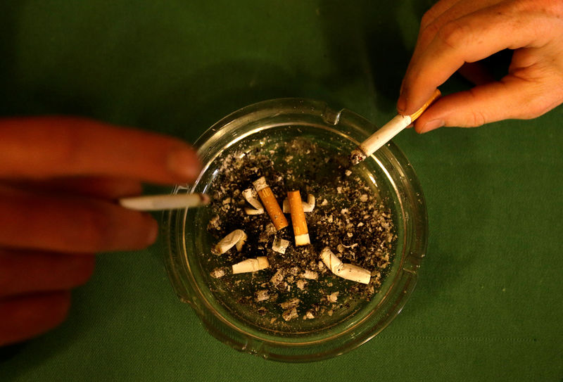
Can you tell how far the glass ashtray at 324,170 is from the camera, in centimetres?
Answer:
27.5 centimetres.
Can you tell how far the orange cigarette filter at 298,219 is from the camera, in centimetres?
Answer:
25.2 centimetres.
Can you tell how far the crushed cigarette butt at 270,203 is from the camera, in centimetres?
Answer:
25.6 centimetres.
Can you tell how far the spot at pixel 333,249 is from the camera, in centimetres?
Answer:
26.3 centimetres.
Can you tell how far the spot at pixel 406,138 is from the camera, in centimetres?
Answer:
28.4 centimetres.
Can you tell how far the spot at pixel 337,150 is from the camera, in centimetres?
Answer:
28.0 centimetres.
